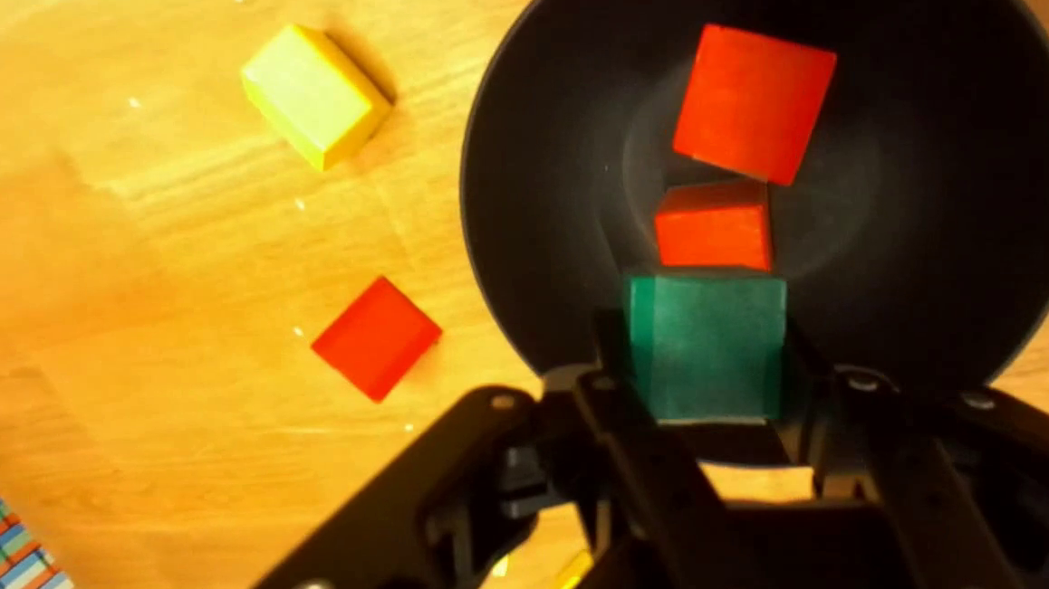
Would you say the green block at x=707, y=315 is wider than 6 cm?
No.
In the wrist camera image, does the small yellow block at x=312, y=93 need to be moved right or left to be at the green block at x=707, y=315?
right
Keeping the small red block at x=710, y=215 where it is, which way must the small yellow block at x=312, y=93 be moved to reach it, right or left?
right
